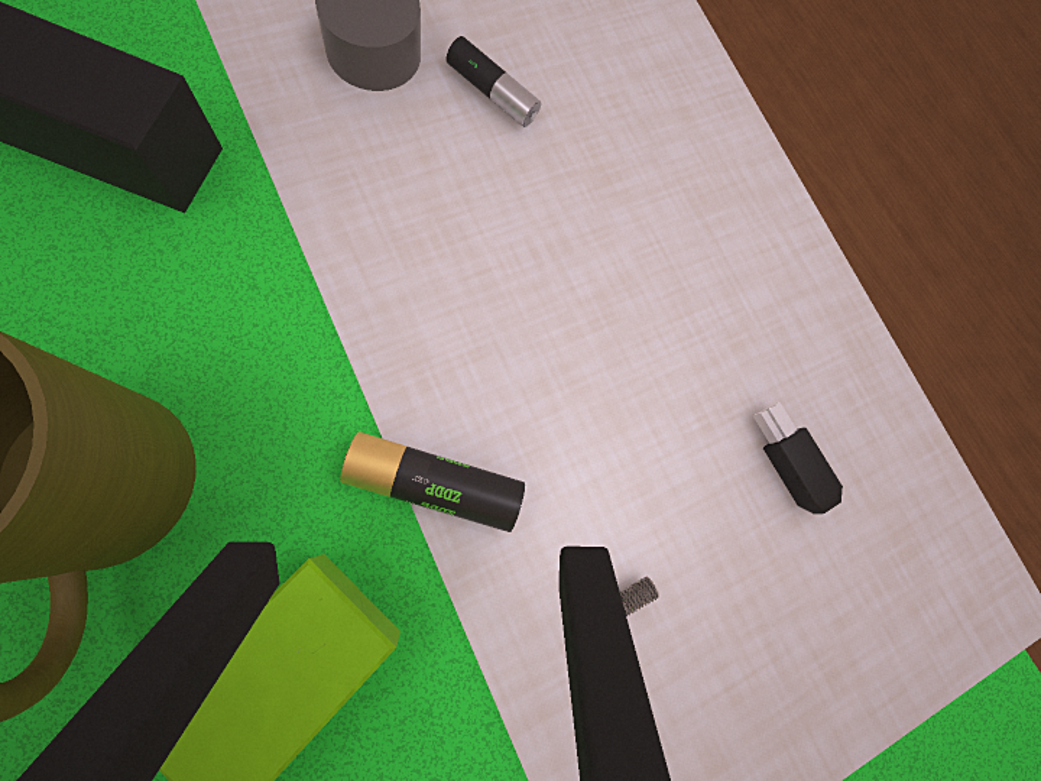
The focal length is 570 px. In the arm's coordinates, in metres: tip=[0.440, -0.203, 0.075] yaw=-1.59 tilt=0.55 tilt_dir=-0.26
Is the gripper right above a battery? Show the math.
Battery: at (433, 482)
Going straight down, the gripper lands at: (422, 546)
Gap right in the image ≈ 0.003 m
Gap up in the image ≈ 0.025 m
Image right, in the arm's axes = (cos(yaw), sin(yaw)) = (cos(-1.59), sin(-1.59)) = (-0.019, -1.000)
Image up, in the arm's axes = (-sin(yaw), cos(yaw)) = (1.000, -0.019)
Move = gap right × image right + gap up × image up = 0.003 × (-0.019, -1.000) + 0.025 × (1.000, -0.019) = (0.025, -0.003) m
New position = tip + move = (0.440, -0.203) + (0.025, -0.003) = (0.465, -0.206) m
Length of the move = √(0.025² + (-0.003)²) = 0.025 m
Lined up (within 0.02 m)? 0.025 ≥ 0.02, so no
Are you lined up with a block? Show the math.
Block: at (285, 679)
Going straight down, the gripper lands at: (422, 546)
Gap right in the image ≈ -0.042 m
Gap up in the image ≈ -0.041 m
Image right, in the arm's axes = (cos(yaw), sin(yaw)) = (cos(-1.59), sin(-1.59)) = (-0.019, -1.000)
Image up, in the arm's axes = (-sin(yaw), cos(yaw)) = (1.000, -0.019)
Move = gap right × image right + gap up × image up = -0.042 × (-0.019, -1.000) + (-0.041) × (1.000, -0.019) = (-0.040, 0.043) m
New position = tip + move = (0.440, -0.203) + (-0.040, 0.043) = (0.400, -0.160) m
Length of the move = √((-0.040)² + 0.043²) = 0.059 m
Lined up (within 0.02 m)? 0.059 ≥ 0.02, so no
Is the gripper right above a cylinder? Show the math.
Cylinder: at (372, 41)
Going straight down, the gripper lands at: (422, 546)
Gap right in the image ≈ -0.034 m
Gap up in the image ≈ 0.216 m
Image right, in the arm's axes = (cos(yaw), sin(yaw)) = (cos(-1.59), sin(-1.59)) = (-0.019, -1.000)
Image up, in the arm's axes = (-sin(yaw), cos(yaw)) = (1.000, -0.019)
Move = gap right × image right + gap up × image up = -0.034 × (-0.019, -1.000) + 0.216 × (1.000, -0.019) = (0.217, 0.030) m
New position = tip + move = (0.440, -0.203) + (0.217, 0.030) = (0.657, -0.173) m
Length of the move = √(0.217² + 0.030²) = 0.219 m
Lined up (within 0.02 m)? 0.219 ≥ 0.02, so no
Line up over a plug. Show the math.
Plug: at (798, 462)
Going straight down, the gripper lands at: (422, 546)
Gap right in the image ≈ 0.162 m
Gap up in the image ≈ 0.039 m
Image right, in the arm's axes = (cos(yaw), sin(yaw)) = (cos(-1.59), sin(-1.59)) = (-0.019, -1.000)
Image up, in the arm's axes = (-sin(yaw), cos(yaw)) = (1.000, -0.019)
Move = gap right × image right + gap up × image up = 0.162 × (-0.019, -1.000) + 0.039 × (1.000, -0.019) = (0.036, -0.163) m
New position = tip + move = (0.440, -0.203) + (0.036, -0.163) = (0.476, -0.366) m
Length of the move = √(0.036² + (-0.163)²) = 0.167 m
Lined up before moving (within 0.02 m)? 0.167 ≥ 0.02, so no
